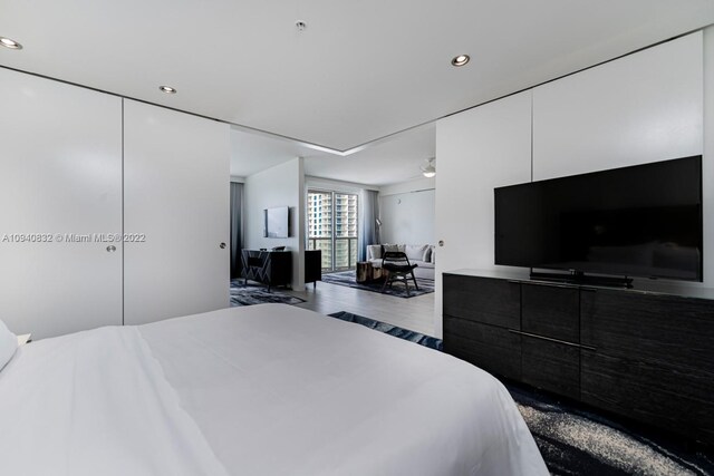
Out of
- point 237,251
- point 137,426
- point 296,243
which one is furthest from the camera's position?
point 237,251

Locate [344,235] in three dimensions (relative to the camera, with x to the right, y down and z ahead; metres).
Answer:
(-0.39, -0.07, 8.51)

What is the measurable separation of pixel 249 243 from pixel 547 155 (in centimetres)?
667

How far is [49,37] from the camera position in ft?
6.18

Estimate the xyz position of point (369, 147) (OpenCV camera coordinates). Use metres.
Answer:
(0.21, -1.47, 4.57)

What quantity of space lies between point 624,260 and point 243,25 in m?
2.94

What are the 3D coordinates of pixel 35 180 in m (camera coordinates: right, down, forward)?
(-2.63, -0.47, 2.29)

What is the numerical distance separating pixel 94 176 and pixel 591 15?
396cm

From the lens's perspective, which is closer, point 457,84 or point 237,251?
point 457,84

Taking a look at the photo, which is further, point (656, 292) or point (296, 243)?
point (296, 243)

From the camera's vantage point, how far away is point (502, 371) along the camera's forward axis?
7.33ft

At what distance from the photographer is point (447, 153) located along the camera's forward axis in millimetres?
3123

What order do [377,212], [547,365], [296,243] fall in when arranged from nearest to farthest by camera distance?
[547,365]
[296,243]
[377,212]

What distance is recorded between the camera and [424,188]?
7.91m

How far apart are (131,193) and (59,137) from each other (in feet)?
2.08

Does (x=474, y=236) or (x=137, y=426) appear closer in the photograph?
(x=137, y=426)

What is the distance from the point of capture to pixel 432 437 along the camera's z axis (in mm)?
756

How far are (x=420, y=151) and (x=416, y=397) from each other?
4.82 m

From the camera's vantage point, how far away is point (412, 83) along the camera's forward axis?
8.18 feet

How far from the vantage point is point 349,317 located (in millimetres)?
3920

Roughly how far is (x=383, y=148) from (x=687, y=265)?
13.1 ft

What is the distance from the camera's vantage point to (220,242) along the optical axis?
10.7 feet

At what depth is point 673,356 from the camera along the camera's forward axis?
1.56 m
